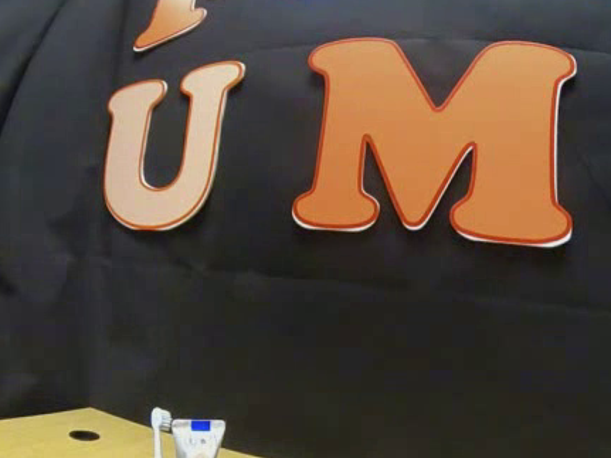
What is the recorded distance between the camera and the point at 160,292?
691 mm

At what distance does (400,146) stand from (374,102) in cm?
8.1

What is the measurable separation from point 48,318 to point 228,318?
0.453 m

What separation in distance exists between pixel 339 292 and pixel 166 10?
72.6cm

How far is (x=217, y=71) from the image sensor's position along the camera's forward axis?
707mm

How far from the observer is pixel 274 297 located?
61.3cm

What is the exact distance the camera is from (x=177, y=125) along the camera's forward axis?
721 millimetres

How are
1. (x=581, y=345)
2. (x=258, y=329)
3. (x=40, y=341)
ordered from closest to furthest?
(x=581, y=345), (x=258, y=329), (x=40, y=341)

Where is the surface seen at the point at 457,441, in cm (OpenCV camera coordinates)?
(18.9, 30.7, 50.0)

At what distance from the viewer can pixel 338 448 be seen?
558 mm

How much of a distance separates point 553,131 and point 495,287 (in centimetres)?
23.6

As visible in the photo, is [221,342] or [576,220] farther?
[221,342]

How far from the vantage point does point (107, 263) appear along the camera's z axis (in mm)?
746

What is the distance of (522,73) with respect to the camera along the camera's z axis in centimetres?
51.8

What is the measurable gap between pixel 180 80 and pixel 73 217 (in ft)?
1.139

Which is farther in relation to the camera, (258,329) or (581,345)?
(258,329)

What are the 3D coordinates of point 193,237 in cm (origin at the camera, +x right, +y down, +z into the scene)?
(-17.1, 1.0, 68.0)

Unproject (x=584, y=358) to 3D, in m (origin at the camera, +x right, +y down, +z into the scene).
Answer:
(0.334, 0.168, 0.451)

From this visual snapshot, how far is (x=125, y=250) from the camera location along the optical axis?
0.732 meters

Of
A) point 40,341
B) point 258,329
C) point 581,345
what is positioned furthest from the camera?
point 40,341

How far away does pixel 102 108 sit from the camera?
841 millimetres

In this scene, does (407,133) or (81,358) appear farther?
(81,358)

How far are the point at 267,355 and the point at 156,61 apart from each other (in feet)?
2.061
